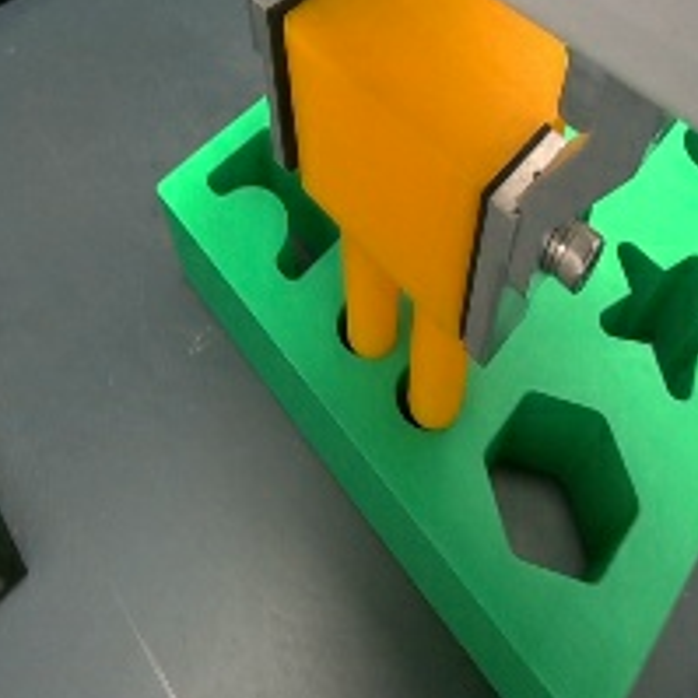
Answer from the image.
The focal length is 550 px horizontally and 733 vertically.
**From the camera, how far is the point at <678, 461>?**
About 190 millimetres.

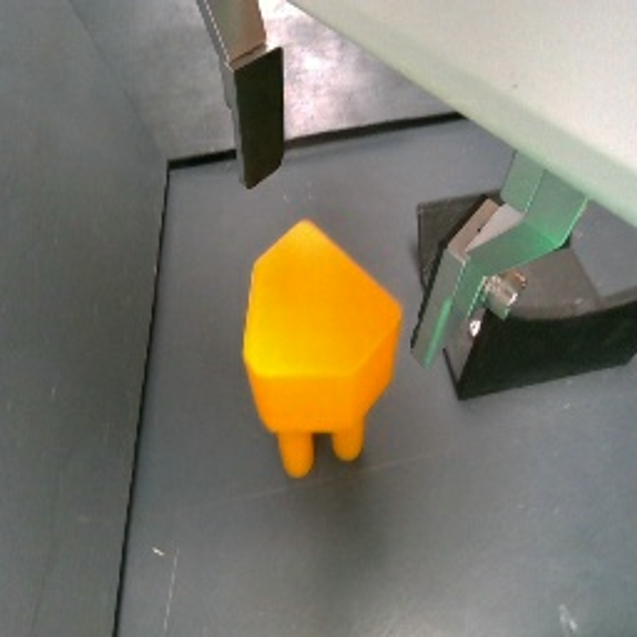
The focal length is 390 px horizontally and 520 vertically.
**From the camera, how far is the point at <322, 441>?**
About 246 millimetres.

